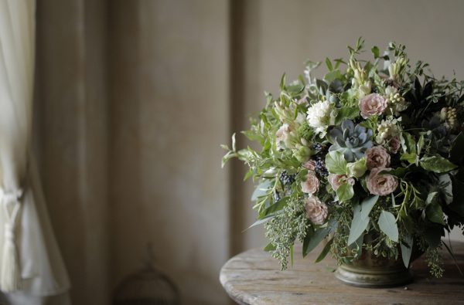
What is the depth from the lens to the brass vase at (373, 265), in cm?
160.7
